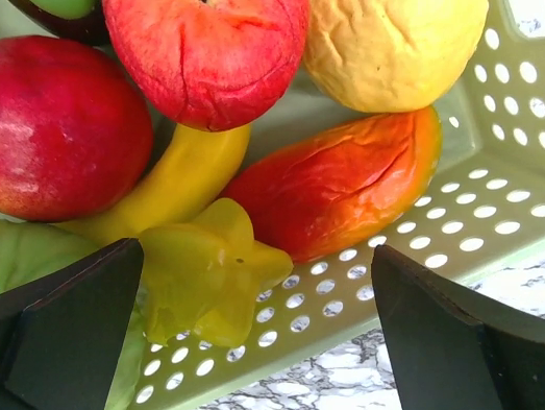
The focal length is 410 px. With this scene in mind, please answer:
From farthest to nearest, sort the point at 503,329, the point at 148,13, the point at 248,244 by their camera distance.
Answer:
1. the point at 248,244
2. the point at 148,13
3. the point at 503,329

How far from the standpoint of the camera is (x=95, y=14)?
13.9cm

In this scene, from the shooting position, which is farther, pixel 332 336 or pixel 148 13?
pixel 332 336

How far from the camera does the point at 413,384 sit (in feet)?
0.342

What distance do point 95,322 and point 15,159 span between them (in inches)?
2.55

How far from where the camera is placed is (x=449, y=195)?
0.182m

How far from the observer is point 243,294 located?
143 millimetres

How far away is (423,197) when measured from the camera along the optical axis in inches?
7.44

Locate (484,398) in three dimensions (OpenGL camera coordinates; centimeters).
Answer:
(3.6, -3.3, -7.0)

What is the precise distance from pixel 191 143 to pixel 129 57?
4.9 cm

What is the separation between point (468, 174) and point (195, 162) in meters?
0.124

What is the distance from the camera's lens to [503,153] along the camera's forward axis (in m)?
0.187

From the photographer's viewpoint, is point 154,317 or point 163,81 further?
point 154,317

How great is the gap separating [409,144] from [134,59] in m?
0.105

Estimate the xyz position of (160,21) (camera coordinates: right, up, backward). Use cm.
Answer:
(-3.1, 5.2, -11.4)

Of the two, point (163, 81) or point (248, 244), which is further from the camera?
point (248, 244)

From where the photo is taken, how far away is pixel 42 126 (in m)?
0.133

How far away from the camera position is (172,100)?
0.401 ft

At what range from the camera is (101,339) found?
11.5 cm

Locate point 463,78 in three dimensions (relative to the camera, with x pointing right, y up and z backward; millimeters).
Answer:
(92, 61, -196)

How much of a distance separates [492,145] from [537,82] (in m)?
0.041

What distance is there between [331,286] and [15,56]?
141 mm

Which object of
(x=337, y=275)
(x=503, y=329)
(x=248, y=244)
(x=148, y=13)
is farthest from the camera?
(x=337, y=275)
